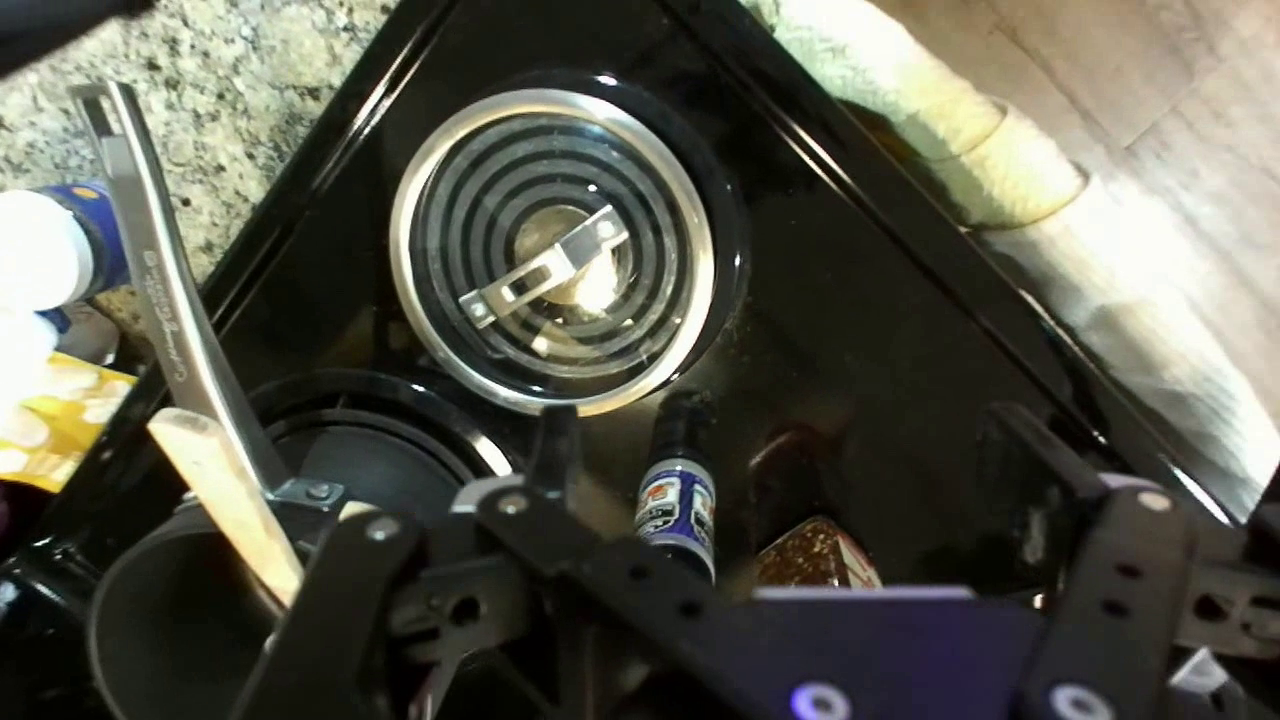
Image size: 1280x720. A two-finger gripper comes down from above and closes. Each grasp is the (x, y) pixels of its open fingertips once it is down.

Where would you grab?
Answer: [[540, 225], [583, 288]]

